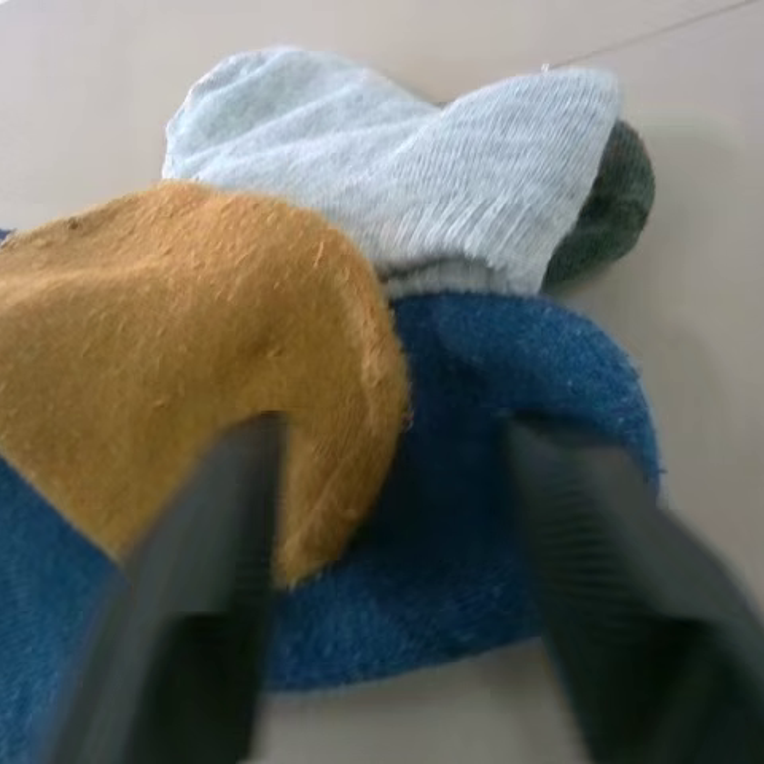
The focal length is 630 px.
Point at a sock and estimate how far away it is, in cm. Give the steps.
Position in the image: (131, 327)
Endpoints: (49, 501), (277, 200)
Apparent size = sqrt((277 - 49)^2 + (501 - 200)^2) = 378 px
Physical size ≈ 7.2 cm
Distance from the camera = focal length * physical size / apparent size = 630 * 7.2 / 378 = 12.0 cm
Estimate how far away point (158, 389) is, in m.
0.12
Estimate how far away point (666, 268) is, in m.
0.13
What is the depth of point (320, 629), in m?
0.10
